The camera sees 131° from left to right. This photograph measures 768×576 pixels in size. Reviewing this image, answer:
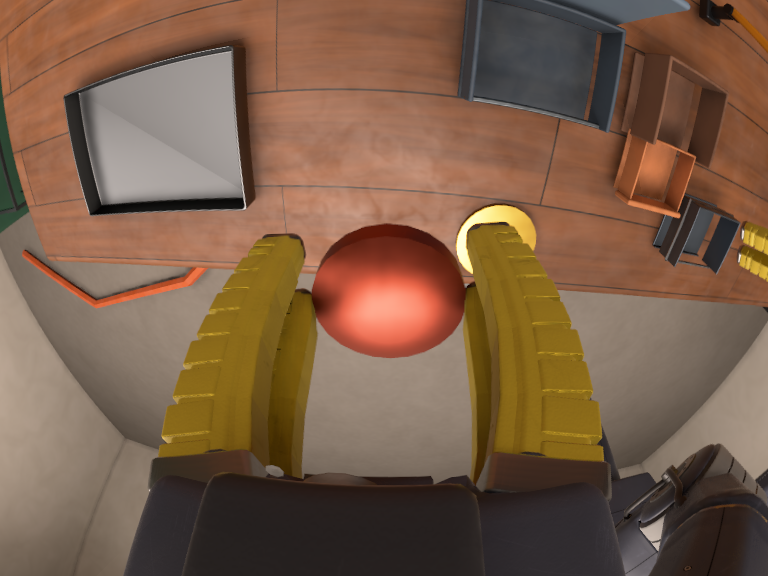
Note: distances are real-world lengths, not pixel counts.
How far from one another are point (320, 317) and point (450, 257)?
0.067 metres

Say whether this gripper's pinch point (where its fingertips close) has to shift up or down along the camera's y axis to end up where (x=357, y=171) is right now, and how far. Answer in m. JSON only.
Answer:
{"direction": "up", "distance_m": 0.134}

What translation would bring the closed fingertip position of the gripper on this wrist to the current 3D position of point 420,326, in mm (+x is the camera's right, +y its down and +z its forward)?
(15, 23, 3)

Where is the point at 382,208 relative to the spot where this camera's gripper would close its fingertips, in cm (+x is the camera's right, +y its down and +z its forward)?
(-0.3, -9.4, 26.5)

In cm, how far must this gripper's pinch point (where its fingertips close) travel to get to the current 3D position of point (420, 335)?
3.3

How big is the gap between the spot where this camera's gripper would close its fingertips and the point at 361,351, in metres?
0.047

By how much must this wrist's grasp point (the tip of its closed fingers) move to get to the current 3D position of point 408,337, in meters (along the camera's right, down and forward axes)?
(0.010, 0.028, 0.007)

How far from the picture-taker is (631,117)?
11.96 inches

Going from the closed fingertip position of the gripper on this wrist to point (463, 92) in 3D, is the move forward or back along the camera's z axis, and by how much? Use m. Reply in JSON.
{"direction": "forward", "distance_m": 0.143}

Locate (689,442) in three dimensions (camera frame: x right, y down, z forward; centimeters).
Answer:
(348.9, 176.4, 240.0)

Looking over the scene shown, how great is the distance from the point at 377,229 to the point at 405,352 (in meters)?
0.065

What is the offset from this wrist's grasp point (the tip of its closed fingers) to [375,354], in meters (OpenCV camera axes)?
(-0.006, 0.040, 0.024)

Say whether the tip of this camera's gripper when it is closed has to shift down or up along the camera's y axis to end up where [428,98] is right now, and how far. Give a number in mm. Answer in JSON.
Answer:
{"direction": "up", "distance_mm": 204}

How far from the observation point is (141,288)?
5.132 ft

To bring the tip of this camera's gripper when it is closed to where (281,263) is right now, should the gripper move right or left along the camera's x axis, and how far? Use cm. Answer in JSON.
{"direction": "left", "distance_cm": 3.9}

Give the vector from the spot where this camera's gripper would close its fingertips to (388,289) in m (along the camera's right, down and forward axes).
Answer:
(0.001, 0.006, -0.009)

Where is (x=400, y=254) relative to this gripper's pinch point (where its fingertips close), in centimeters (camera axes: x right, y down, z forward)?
(0.5, -0.8, -1.3)

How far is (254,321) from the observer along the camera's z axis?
0.310 ft

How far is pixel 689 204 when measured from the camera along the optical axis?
32.2cm

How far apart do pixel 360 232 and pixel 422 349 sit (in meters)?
0.068
